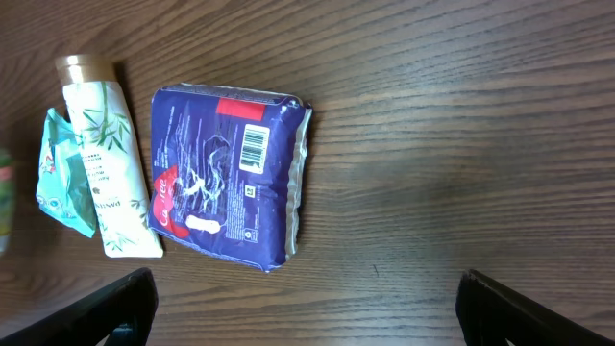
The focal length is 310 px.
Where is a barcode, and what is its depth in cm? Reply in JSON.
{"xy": [255, 142], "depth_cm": 22.0}
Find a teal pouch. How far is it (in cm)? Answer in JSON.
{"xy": [62, 188], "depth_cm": 33.8}
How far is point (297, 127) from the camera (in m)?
0.23
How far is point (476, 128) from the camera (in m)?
0.22
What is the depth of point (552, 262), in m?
0.21
